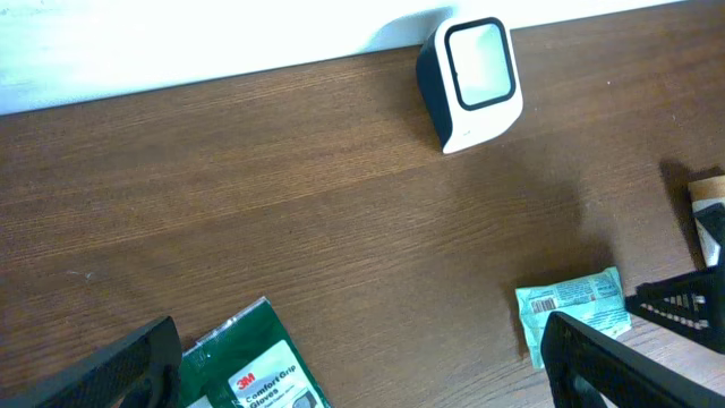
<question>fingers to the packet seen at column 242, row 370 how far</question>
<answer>11.5 in</answer>
